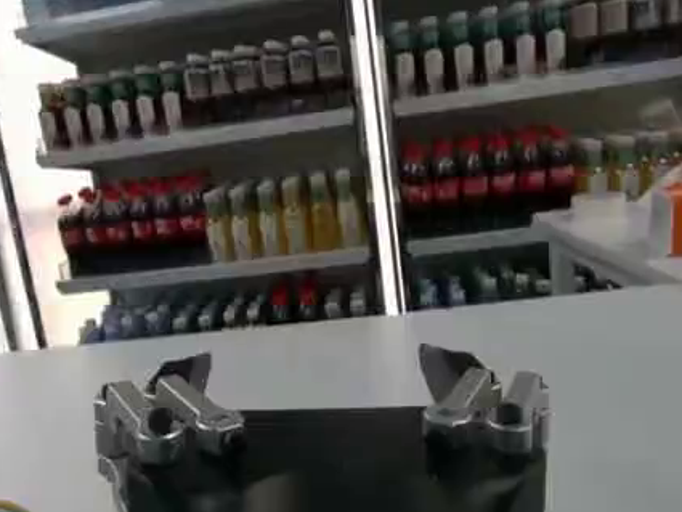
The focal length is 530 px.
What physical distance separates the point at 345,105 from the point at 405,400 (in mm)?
1080

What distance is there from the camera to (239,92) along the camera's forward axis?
1.386 meters

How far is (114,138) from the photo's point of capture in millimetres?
1437

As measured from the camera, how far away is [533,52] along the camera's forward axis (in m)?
1.342

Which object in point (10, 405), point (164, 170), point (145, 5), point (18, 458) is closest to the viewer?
point (18, 458)

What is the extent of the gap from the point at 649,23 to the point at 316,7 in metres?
0.827

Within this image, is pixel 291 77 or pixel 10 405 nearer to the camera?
pixel 10 405

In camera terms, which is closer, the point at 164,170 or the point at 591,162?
the point at 591,162

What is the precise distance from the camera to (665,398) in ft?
1.316

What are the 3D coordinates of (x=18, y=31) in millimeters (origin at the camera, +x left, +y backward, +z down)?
(874, -1365, -608)

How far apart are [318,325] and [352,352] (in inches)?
3.91

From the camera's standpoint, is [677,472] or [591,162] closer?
[677,472]

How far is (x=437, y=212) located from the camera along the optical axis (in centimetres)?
139.0

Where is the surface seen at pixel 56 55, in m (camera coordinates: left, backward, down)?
(0.863, -1.541, -0.608)

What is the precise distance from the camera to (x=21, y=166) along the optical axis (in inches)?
79.90

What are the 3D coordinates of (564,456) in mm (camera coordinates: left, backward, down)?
(-140, -346, 127)

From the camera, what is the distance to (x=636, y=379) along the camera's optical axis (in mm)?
432

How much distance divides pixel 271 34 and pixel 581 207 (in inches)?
40.04

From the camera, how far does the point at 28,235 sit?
208.0cm

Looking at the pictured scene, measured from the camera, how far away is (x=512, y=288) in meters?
1.378

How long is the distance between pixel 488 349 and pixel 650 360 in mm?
132

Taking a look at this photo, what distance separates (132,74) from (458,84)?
86.4 cm

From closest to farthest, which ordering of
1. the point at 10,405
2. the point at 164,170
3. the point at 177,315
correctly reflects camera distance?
the point at 10,405 < the point at 177,315 < the point at 164,170
